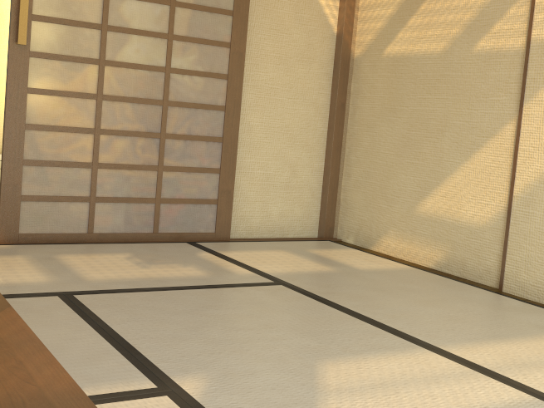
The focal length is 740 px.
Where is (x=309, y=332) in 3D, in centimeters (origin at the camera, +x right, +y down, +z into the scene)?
(13, 45, 259)

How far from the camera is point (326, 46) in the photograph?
15.2 feet

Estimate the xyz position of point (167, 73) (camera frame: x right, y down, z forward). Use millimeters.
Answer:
(-572, -713, 3991)

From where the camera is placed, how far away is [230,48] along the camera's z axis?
164 inches

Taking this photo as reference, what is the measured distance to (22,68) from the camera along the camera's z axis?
358 cm

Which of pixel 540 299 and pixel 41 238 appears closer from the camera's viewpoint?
pixel 540 299

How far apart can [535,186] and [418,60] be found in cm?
110

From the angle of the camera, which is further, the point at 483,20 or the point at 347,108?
the point at 347,108

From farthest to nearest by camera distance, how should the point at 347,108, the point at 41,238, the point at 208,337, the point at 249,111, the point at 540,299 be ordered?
the point at 347,108, the point at 249,111, the point at 41,238, the point at 540,299, the point at 208,337

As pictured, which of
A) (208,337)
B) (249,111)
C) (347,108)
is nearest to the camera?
(208,337)

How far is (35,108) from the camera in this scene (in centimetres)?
365

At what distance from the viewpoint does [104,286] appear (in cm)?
297

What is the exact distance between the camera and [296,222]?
471 centimetres

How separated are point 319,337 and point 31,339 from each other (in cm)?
148

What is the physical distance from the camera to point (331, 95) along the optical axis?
15.4ft

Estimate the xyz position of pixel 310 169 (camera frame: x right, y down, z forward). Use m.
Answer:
(0.24, -0.22, 4.71)

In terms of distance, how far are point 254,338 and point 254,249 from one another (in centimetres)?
166

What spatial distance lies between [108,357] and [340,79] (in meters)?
2.94

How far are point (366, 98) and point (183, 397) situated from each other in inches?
119

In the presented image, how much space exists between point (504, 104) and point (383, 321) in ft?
4.76

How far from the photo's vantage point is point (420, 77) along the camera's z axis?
417 cm

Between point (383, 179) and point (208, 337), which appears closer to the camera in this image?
point (208, 337)

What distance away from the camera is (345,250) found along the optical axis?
14.3 ft
